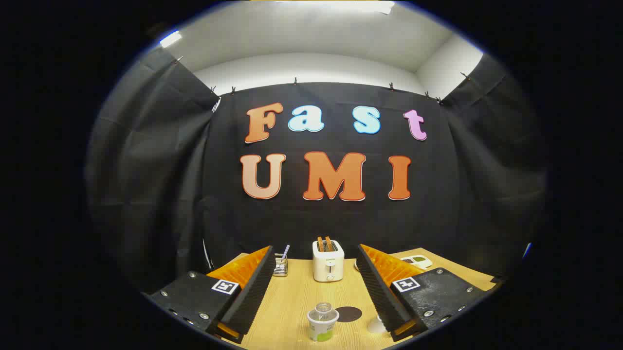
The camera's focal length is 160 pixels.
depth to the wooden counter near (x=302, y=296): 407 mm.
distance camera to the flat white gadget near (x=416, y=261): 579 mm.
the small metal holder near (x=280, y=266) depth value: 557 mm.
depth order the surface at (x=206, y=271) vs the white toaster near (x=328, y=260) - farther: The surface at (x=206, y=271).
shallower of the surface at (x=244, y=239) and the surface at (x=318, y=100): The surface at (x=244, y=239).
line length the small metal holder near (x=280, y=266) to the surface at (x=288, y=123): 885 mm.
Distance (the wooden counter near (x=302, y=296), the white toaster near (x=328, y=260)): 186 mm.
